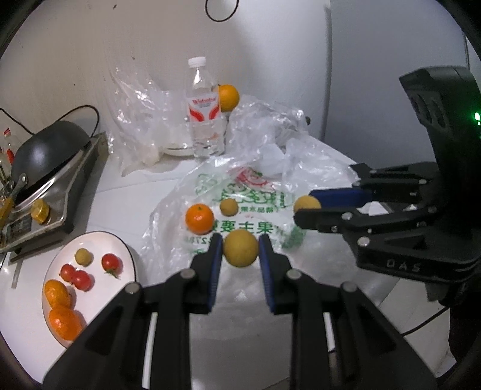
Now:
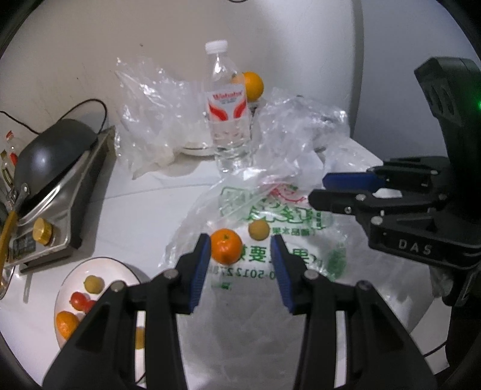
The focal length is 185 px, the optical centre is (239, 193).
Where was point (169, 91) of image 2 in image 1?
[158, 97]
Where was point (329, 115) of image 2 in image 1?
[287, 113]
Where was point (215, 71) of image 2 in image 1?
[195, 81]
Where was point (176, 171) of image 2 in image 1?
[160, 168]
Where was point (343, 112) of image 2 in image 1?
[300, 111]
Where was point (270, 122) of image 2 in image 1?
[238, 121]
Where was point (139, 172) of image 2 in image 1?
[128, 170]
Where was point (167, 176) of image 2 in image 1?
[152, 173]
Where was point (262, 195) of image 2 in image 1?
[231, 178]
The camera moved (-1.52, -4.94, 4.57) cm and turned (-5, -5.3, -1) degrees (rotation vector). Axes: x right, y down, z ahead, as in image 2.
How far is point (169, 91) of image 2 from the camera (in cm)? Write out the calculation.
Match in image 1: (158, 97)
Lens distortion: too large to triangulate
Estimated depth ≈ 23.9 cm
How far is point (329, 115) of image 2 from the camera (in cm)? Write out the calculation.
Match in image 1: (287, 113)
Lens distortion: too large to triangulate
Estimated depth ≈ 21.9 cm
